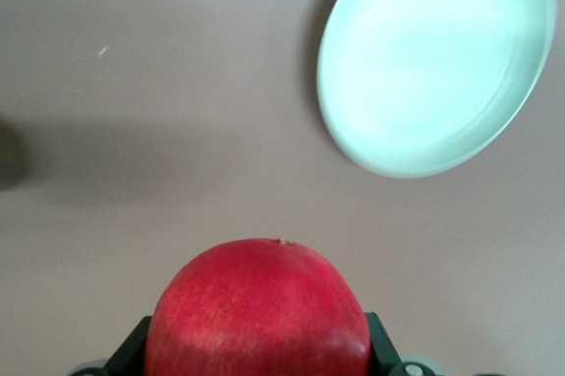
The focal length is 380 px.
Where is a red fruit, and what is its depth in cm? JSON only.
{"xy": [258, 337], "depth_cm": 10.4}
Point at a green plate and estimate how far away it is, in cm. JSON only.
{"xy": [436, 43], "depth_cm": 34.8}
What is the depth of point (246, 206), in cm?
39.0
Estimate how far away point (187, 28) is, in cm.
30.3
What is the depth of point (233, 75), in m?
0.327
